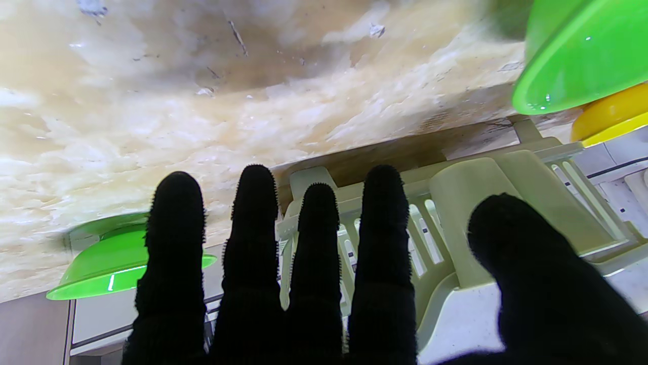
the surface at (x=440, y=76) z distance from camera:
8.2 inches
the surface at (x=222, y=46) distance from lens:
5.1 inches
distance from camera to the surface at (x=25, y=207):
8.2 inches
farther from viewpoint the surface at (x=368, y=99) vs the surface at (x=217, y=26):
the surface at (x=368, y=99)
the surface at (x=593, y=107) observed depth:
15.0 inches
